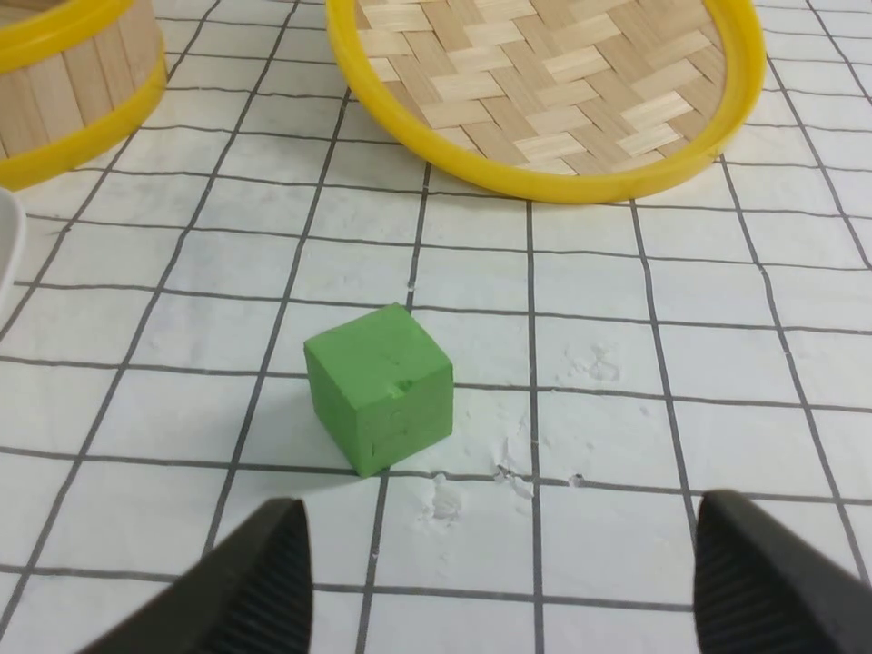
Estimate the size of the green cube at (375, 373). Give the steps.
Physical size: about 4.8 cm
Edges: (348, 321), (417, 452)
Size in the image = sqrt((417 - 348)^2 + (452 - 321)^2) = 148 px
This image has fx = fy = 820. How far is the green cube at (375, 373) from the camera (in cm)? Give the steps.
Distance = focal length * physical size / size in the image = 820 * 4.8 / 148 = 26.6 cm
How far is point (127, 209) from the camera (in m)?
0.360
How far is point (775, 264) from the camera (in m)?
0.350
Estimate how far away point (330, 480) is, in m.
0.260
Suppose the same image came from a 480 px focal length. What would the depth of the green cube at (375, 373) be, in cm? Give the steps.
Distance = focal length * physical size / size in the image = 480 * 4.8 / 148 = 15.6 cm
